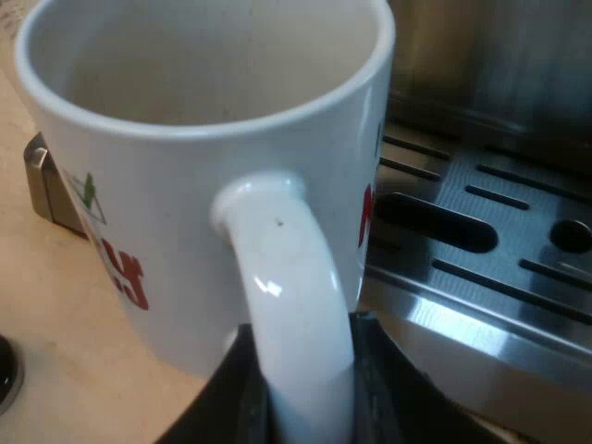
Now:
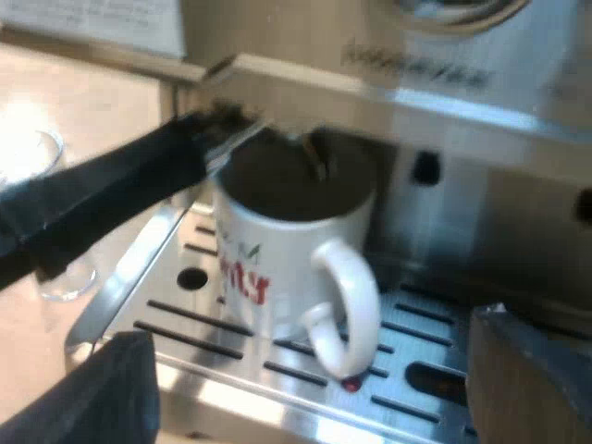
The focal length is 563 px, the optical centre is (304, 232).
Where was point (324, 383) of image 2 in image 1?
hidden
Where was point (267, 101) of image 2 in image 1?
out of view
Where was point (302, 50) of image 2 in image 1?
out of view
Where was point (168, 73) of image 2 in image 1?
out of view
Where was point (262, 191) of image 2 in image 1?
out of view
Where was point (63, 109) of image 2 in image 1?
out of view
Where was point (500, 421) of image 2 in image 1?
on the gripper
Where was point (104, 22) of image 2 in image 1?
out of view
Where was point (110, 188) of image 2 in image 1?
out of view
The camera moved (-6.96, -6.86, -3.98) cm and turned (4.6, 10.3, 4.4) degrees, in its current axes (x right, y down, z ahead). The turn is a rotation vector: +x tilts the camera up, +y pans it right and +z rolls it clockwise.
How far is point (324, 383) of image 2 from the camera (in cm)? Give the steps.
In image 1: hidden, so can't triangulate
Estimated depth ≈ 30.3 cm
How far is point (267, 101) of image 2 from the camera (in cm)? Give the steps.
In image 1: out of view, so can't triangulate
Estimated depth ≈ 17.5 cm
